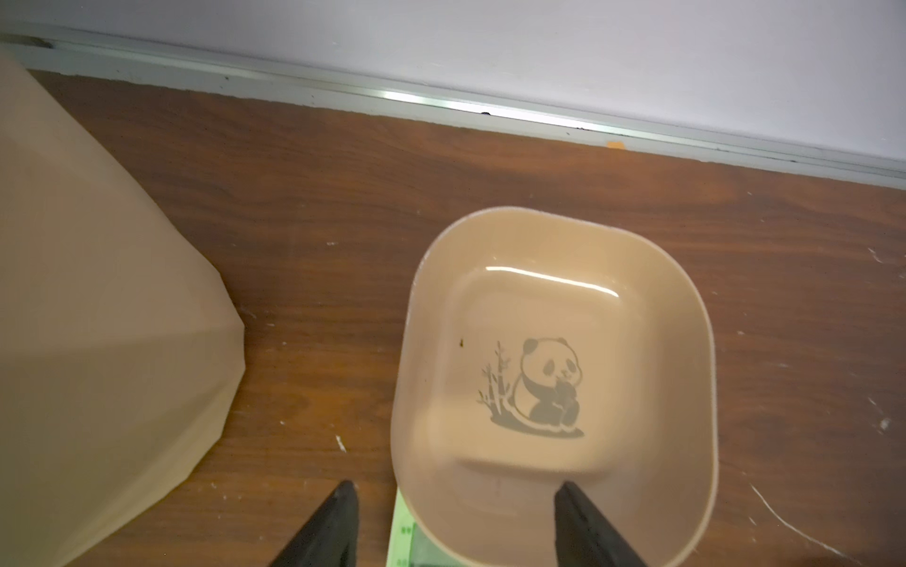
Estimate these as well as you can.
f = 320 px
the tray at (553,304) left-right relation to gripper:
right
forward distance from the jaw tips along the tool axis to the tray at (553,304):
0.097 m
